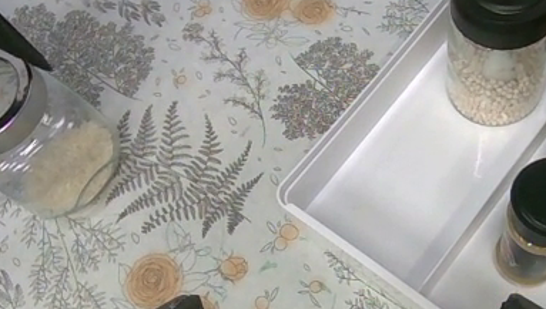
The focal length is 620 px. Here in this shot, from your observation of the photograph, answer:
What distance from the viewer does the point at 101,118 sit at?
17.78 inches

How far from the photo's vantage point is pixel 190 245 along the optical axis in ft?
1.41

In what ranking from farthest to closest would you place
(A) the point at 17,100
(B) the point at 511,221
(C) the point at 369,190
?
(C) the point at 369,190 → (A) the point at 17,100 → (B) the point at 511,221

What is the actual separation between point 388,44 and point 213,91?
0.14 m

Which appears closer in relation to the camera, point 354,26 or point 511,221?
point 511,221

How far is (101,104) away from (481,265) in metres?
0.31

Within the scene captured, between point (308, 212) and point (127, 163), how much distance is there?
145mm

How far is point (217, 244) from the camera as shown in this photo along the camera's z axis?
16.73 inches

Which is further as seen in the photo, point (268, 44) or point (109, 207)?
point (268, 44)

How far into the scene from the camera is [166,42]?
516 millimetres

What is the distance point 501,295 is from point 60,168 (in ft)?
0.96

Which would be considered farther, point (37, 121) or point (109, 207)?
point (109, 207)

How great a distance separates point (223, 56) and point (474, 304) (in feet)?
0.88

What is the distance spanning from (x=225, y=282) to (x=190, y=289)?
2.5 cm

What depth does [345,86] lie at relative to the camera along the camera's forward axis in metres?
0.46

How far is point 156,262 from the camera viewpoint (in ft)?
1.41

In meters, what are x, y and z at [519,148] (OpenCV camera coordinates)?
(0.165, -0.004, 0.398)

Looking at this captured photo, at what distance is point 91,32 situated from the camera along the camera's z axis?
1.767ft

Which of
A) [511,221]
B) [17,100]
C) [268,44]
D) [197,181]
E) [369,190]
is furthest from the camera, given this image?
[268,44]

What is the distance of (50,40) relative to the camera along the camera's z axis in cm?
54.6

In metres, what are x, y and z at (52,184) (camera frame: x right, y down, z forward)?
(-0.142, 0.021, 0.422)

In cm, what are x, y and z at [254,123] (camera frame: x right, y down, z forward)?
(-1.2, -2.2, 46.1)

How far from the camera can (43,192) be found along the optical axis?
424mm
